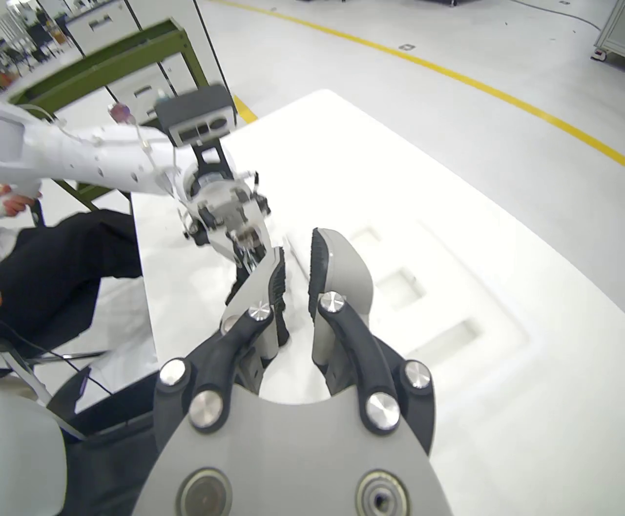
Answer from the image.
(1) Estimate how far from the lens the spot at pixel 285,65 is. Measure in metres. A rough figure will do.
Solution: 2.3
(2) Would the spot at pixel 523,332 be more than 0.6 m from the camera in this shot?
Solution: no
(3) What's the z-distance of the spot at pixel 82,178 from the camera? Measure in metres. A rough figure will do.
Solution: 0.3
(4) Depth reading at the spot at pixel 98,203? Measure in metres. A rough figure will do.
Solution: 1.6
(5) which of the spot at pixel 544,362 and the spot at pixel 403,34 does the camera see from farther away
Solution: spot at pixel 403,34
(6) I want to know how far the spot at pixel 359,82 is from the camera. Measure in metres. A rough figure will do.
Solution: 1.9
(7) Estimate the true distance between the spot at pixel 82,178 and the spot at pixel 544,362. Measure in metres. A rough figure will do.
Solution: 0.7
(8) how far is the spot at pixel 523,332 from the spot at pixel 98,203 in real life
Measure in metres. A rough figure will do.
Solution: 2.2
